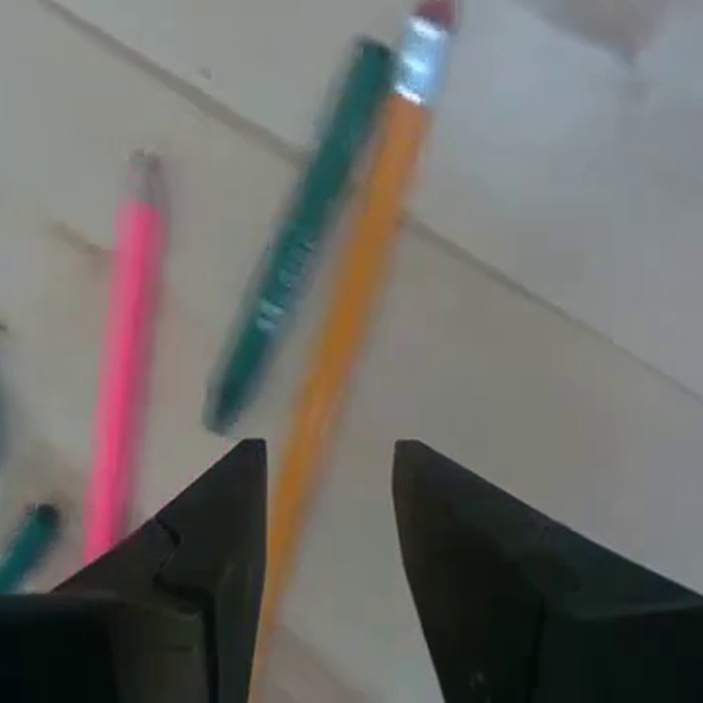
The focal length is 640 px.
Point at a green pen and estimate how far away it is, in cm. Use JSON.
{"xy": [295, 264], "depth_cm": 13.7}
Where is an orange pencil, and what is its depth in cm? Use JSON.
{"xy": [342, 332], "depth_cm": 13.5}
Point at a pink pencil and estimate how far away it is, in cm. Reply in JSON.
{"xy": [118, 373], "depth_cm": 15.3}
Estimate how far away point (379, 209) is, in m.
0.13
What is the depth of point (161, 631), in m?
0.04
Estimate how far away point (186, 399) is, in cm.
15.2
